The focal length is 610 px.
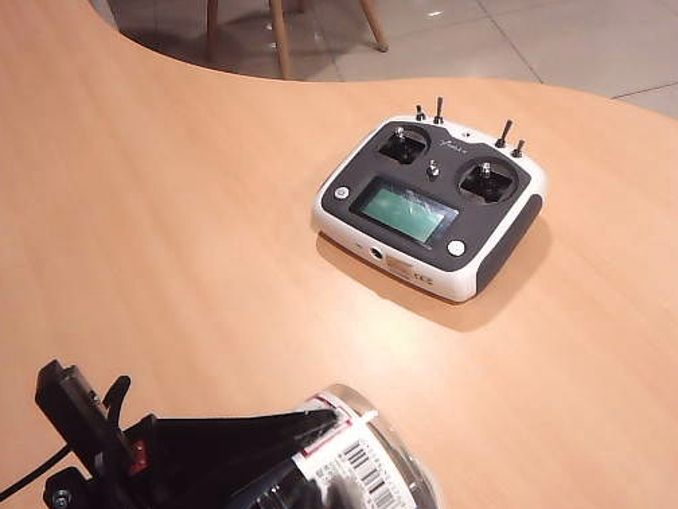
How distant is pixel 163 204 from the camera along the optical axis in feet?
2.036

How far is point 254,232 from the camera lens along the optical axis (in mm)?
579

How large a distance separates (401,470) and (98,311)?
1.145 feet

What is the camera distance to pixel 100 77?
79.2cm

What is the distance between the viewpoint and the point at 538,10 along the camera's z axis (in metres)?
2.222

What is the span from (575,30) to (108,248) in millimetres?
1997

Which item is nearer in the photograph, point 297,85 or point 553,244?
point 553,244

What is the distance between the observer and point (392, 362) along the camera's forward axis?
46.8cm

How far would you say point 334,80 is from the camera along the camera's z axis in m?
2.095

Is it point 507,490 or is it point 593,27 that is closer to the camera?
point 507,490

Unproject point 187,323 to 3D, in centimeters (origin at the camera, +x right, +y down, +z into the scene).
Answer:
(-12.6, 5.8, 51.9)

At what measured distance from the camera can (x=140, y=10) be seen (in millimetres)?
2615

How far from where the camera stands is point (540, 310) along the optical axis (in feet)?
1.580

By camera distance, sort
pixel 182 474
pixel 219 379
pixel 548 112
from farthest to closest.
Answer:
pixel 548 112 → pixel 219 379 → pixel 182 474

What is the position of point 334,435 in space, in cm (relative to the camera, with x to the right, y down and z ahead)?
(-0.2, 8.5, 28.8)

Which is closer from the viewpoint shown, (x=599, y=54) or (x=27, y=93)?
(x=27, y=93)

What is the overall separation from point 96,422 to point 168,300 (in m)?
0.288

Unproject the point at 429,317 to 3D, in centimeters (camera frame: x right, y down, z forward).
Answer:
(7.4, 5.1, 49.2)

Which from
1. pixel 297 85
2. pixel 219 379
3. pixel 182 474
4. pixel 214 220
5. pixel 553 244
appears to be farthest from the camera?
pixel 297 85

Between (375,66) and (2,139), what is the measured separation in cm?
156.7

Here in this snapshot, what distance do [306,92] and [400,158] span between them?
224mm

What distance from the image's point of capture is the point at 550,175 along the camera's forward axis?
579 millimetres

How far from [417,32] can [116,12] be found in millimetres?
1288
